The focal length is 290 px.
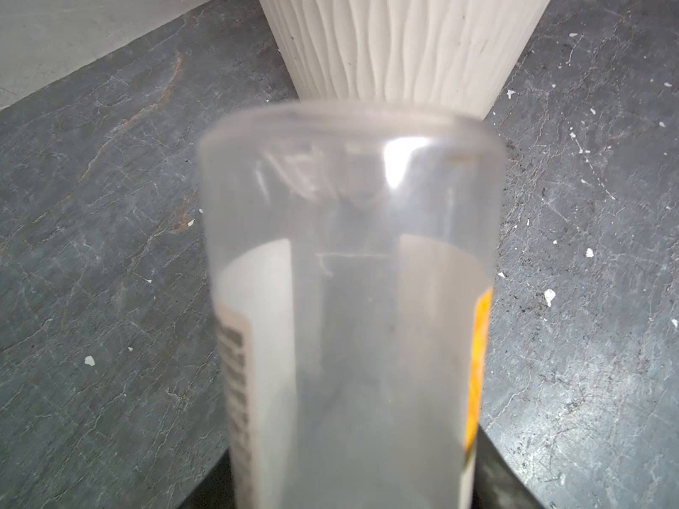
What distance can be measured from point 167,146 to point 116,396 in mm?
224

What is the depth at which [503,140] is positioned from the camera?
263 mm

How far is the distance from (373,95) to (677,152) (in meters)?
0.293

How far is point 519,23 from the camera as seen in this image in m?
0.163

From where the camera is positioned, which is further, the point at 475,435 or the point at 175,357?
the point at 175,357

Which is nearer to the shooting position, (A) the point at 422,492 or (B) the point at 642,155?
(A) the point at 422,492

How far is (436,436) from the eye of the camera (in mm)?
67

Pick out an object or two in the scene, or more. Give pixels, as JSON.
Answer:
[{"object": "clear plastic bottle", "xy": [352, 309]}]

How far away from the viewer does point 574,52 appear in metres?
0.282

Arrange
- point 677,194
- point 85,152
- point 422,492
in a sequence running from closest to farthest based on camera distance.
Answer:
point 422,492 < point 677,194 < point 85,152

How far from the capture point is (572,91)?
268mm

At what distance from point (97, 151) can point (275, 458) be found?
386 mm

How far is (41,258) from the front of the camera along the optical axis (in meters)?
0.294

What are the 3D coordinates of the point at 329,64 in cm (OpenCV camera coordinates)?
(-0.6, -11.9, 18.7)

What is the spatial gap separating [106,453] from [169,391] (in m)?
0.055

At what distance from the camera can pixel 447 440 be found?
65 millimetres

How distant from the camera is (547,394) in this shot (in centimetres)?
19.9

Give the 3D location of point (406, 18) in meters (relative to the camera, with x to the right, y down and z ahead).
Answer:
(0.038, -0.125, 0.152)
